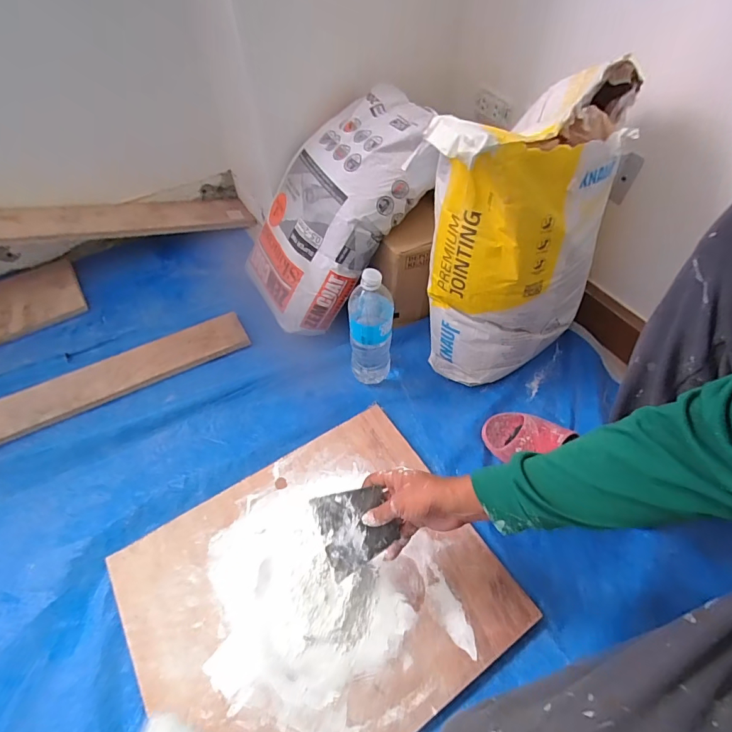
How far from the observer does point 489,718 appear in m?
0.35

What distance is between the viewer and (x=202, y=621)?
0.58 meters

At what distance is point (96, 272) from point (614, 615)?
4.147 ft

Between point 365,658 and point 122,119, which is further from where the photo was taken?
point 122,119

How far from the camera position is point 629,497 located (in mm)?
370

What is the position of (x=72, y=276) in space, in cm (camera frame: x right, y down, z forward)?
(-71.7, -21.8, 102.4)

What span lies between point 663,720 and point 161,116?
4.655 feet

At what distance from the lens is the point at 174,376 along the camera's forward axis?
854 millimetres

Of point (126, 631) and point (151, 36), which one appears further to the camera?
point (151, 36)

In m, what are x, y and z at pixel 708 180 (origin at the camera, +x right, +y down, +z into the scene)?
(0.613, -0.331, 0.742)

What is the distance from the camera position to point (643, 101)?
0.65 m

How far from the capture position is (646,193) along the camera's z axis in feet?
2.47

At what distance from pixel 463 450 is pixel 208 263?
2.586 ft

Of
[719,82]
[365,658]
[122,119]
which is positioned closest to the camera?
[365,658]

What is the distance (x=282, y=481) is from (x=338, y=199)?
505 millimetres

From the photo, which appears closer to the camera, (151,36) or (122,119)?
(151,36)

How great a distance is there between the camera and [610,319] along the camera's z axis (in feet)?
2.89

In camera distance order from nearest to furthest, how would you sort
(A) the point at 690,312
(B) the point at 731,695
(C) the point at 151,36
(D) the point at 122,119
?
(B) the point at 731,695 < (A) the point at 690,312 < (C) the point at 151,36 < (D) the point at 122,119

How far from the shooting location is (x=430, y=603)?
1.939 feet

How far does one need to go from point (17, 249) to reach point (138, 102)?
1.549 feet

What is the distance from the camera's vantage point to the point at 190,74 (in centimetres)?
97.0

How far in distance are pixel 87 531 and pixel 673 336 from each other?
0.86 m

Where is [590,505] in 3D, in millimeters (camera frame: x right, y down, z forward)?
(215, 134, 392)
